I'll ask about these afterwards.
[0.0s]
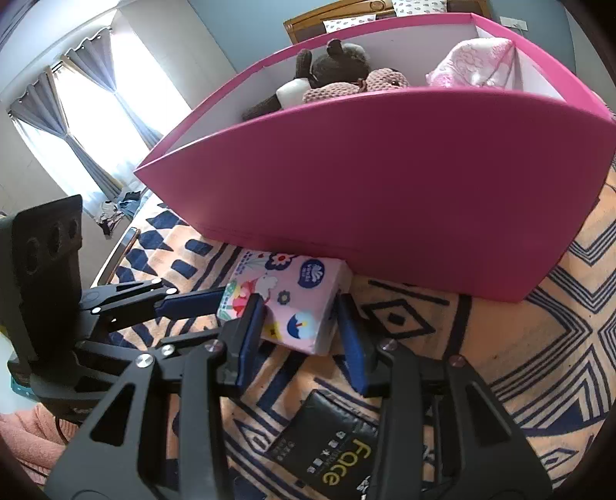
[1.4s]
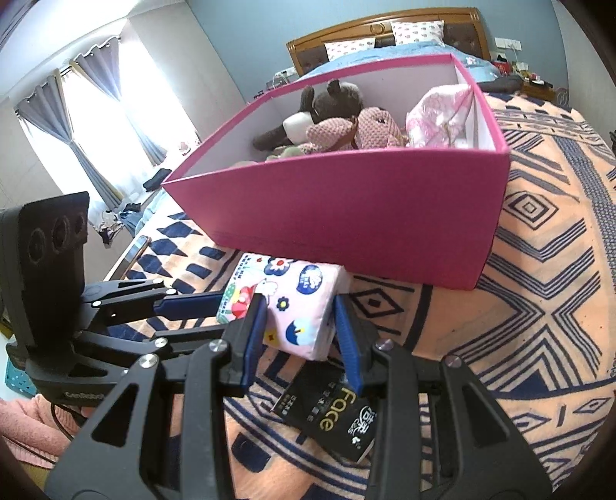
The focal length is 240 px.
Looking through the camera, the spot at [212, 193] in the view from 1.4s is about eighteen centimetres away.
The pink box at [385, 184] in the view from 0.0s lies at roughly seven centimetres from the camera.
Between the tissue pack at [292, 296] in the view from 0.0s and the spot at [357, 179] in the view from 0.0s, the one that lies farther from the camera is the tissue pack at [292, 296] in the view from 0.0s.
